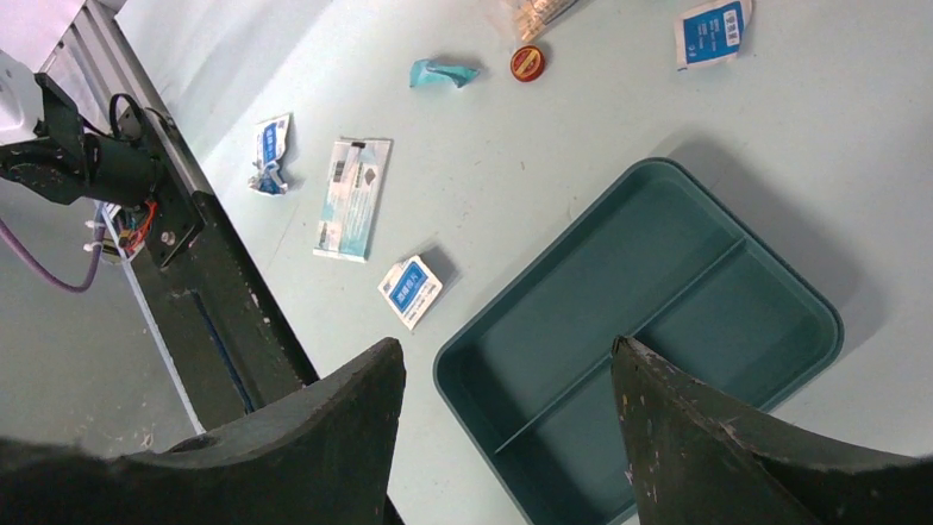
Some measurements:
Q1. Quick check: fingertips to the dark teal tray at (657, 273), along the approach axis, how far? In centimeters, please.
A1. roughly 13.5 centimetres

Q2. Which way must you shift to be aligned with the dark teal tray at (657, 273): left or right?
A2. right

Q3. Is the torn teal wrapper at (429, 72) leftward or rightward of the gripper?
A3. left

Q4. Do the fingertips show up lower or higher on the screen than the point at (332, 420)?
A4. higher

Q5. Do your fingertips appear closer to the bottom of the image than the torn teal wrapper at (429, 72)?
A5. yes

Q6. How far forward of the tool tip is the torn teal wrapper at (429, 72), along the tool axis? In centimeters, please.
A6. roughly 30.7 centimetres

